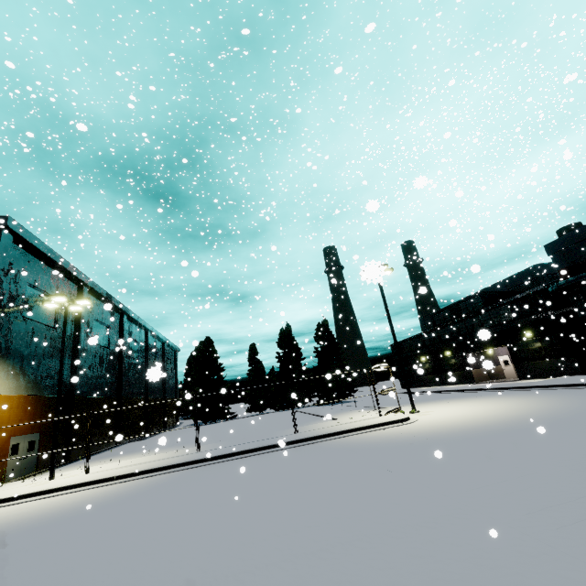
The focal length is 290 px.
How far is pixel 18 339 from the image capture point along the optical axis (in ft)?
65.0

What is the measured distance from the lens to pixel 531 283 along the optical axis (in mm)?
57812

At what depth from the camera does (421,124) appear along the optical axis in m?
5.71

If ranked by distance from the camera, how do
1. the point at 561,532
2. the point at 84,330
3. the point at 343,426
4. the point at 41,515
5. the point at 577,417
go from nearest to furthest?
1. the point at 561,532
2. the point at 41,515
3. the point at 577,417
4. the point at 343,426
5. the point at 84,330

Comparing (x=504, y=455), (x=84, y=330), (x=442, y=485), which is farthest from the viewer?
(x=84, y=330)

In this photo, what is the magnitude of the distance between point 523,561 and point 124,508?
33.7 feet

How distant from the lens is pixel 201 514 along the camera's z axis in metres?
7.52

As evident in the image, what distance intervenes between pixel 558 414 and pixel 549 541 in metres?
10.9

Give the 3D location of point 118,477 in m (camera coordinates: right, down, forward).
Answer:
(-7.95, 8.41, 13.36)

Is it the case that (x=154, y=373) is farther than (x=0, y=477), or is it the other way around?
(x=0, y=477)

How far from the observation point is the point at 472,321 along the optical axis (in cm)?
3466

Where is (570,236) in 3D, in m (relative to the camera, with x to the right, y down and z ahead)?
(22.51, -4.56, 23.73)

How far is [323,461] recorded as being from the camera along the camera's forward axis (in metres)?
10.9

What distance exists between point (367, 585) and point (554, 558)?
2437 mm

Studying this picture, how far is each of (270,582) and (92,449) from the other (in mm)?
31542

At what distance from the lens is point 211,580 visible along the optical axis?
4.56m

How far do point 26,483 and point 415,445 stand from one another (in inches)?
771

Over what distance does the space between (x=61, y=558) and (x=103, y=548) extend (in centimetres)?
79

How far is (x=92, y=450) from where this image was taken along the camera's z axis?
27.7 m

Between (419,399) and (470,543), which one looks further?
(419,399)

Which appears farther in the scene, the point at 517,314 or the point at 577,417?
the point at 517,314

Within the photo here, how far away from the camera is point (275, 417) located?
34.0 metres

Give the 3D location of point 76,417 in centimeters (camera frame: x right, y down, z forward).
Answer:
(-1823, 1052, 2467)
